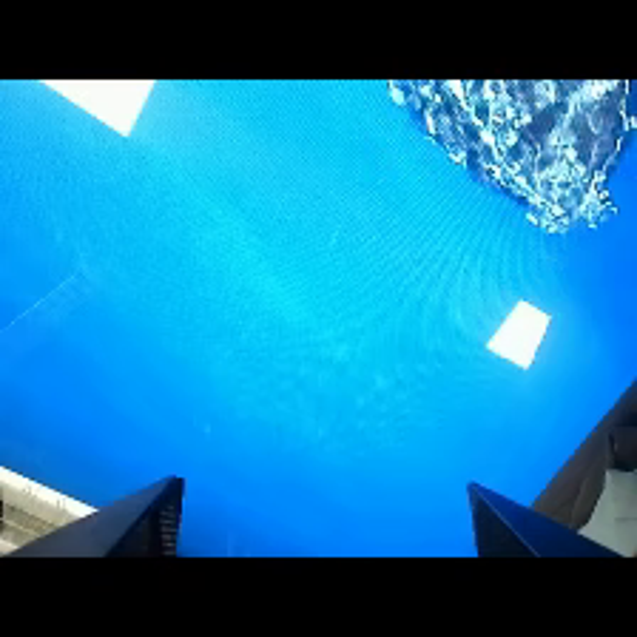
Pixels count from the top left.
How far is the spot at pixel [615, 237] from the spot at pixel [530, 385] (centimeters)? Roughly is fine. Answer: roughly 9 cm
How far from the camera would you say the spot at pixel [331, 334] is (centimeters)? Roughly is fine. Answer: roughly 37 cm
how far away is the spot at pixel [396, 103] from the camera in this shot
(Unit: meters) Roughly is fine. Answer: roughly 0.31 m
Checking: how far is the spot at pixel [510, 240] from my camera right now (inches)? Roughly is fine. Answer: roughly 13 in
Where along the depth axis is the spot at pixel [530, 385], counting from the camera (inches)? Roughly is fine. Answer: roughly 15 in
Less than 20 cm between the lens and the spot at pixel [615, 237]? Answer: no
